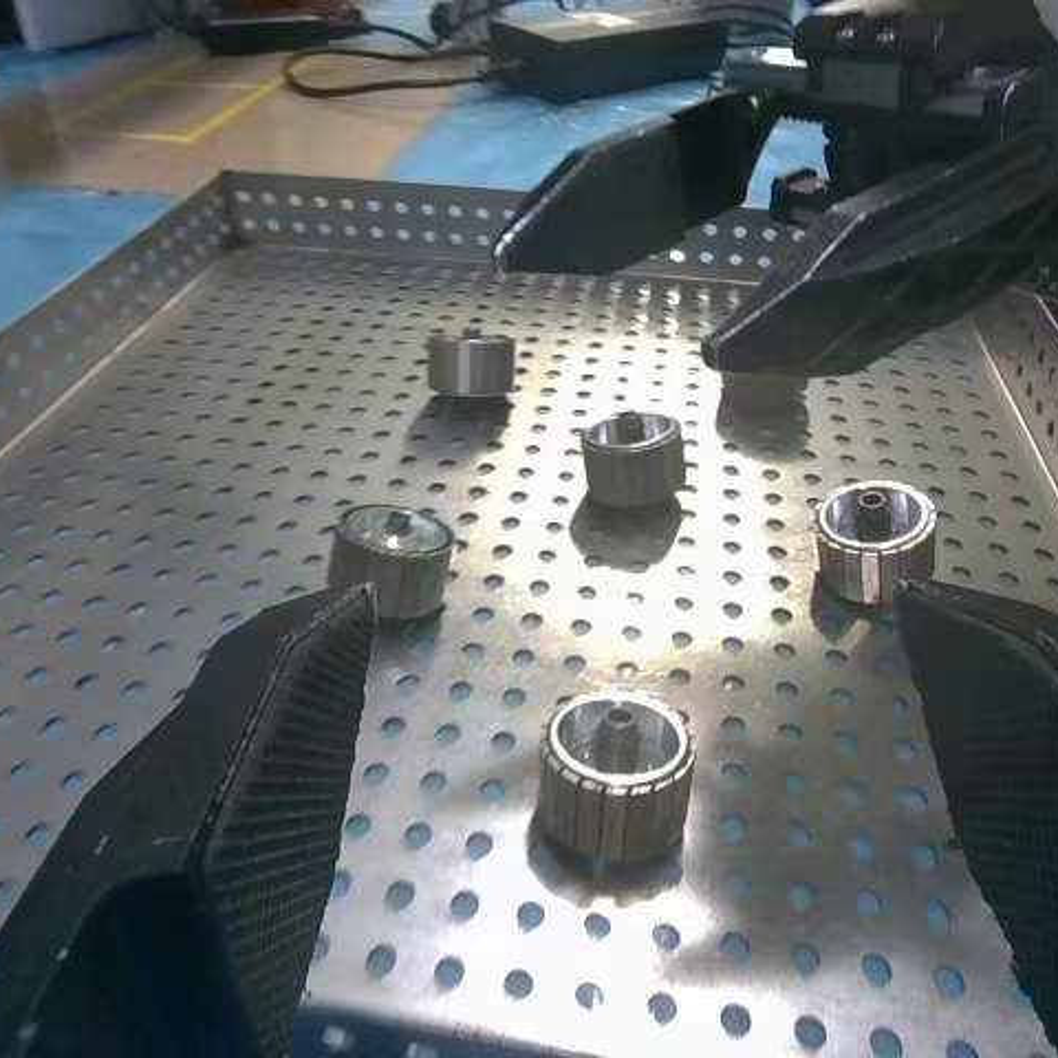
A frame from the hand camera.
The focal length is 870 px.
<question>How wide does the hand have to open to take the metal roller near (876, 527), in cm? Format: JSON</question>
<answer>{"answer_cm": 3.5}</answer>
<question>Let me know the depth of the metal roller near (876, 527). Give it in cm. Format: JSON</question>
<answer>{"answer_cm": 27.7}</answer>
